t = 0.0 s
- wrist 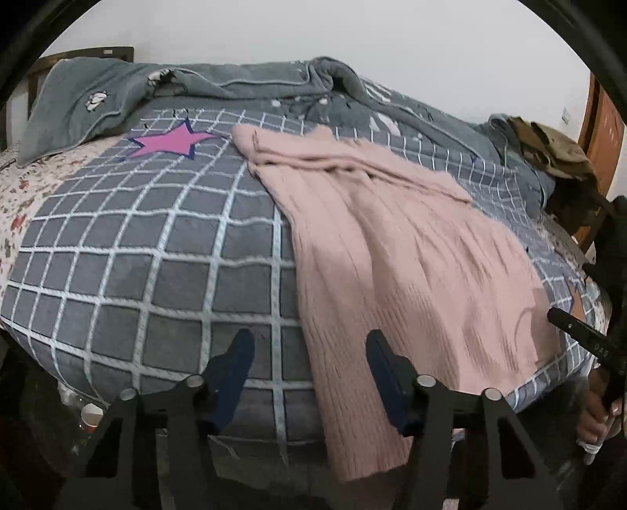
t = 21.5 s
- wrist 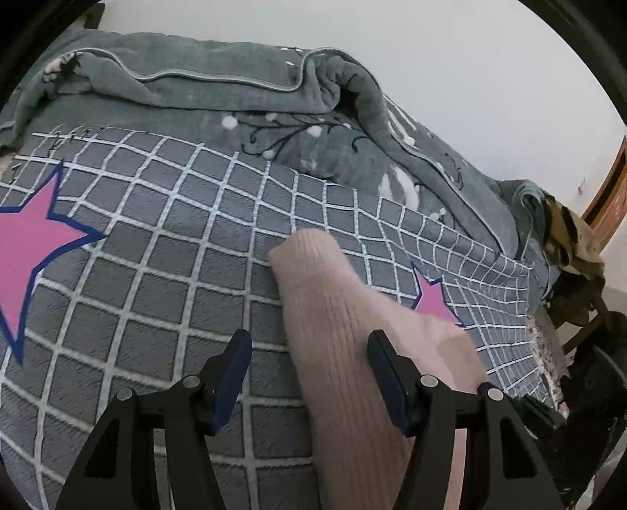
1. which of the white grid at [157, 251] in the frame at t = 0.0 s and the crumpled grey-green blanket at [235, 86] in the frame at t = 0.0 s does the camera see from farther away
The crumpled grey-green blanket.
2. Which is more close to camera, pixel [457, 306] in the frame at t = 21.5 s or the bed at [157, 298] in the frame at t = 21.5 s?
The bed at [157, 298] in the frame at t = 21.5 s.
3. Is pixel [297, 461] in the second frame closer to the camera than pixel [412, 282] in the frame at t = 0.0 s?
Yep.
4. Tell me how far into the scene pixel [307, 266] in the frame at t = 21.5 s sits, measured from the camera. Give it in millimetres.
165 mm.
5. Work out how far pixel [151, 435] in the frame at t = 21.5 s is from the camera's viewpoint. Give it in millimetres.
58 mm.
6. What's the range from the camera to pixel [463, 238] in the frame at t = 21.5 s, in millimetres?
372 mm.
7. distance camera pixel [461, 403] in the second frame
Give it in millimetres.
63 mm.
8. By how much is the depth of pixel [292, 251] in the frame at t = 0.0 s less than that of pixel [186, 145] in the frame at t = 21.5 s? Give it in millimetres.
44 mm.
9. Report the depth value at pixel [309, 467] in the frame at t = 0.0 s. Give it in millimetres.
110 mm.
